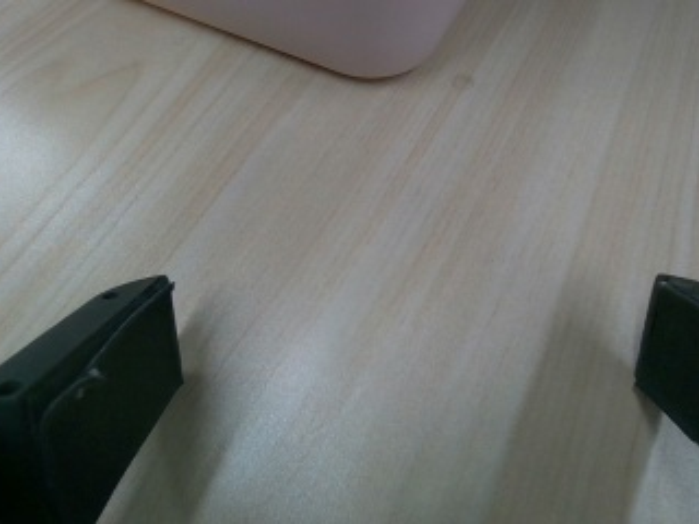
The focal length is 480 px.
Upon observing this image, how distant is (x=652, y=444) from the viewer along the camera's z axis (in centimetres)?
9.0

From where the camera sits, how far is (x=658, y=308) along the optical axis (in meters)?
0.08

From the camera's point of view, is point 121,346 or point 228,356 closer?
point 121,346

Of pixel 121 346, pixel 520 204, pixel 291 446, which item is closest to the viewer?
pixel 121 346

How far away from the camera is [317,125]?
0.13m

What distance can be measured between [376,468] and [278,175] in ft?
0.23

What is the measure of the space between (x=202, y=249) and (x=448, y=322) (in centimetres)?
5.8

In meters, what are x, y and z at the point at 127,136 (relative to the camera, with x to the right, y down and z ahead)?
(-0.058, -0.033, 0.126)

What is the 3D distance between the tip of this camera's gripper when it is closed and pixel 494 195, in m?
0.03

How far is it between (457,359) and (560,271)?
0.107 ft

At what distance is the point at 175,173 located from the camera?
0.393ft

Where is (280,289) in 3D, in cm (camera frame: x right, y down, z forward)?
(-1.5, 0.6, 10.5)

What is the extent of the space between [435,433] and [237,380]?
0.134ft

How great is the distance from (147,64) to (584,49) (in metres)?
0.13

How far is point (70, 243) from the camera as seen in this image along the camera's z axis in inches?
4.37

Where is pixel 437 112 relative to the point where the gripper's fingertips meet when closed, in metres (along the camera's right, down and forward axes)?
(0.012, -0.048, 0.016)

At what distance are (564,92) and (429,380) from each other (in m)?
0.09

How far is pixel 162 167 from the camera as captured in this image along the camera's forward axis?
121mm

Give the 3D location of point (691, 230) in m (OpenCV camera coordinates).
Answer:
(0.083, -0.008, 0.112)

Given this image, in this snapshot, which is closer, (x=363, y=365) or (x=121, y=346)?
(x=121, y=346)

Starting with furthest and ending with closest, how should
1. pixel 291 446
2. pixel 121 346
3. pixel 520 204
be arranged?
pixel 520 204
pixel 291 446
pixel 121 346

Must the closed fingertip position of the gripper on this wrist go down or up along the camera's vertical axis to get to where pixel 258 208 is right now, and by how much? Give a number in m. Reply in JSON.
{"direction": "up", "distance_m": 0.020}

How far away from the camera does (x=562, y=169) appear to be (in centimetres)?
12.0

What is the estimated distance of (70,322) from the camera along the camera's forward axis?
0.222ft

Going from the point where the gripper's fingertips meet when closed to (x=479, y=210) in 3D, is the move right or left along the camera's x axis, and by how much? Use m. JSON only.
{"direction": "right", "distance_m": 0.019}

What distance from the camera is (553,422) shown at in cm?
9.2
